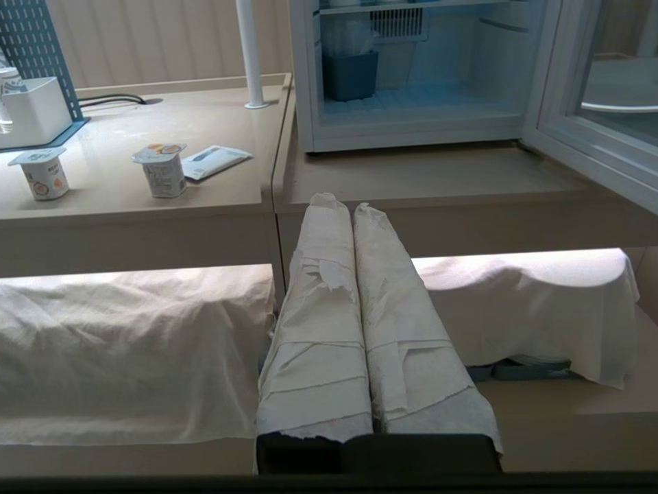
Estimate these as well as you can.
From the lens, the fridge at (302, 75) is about 64.0 cm away.
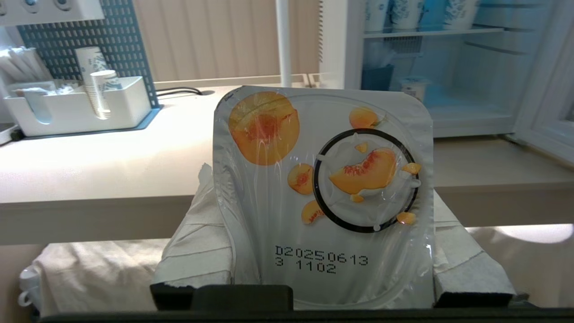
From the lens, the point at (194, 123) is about 76.6 cm away.
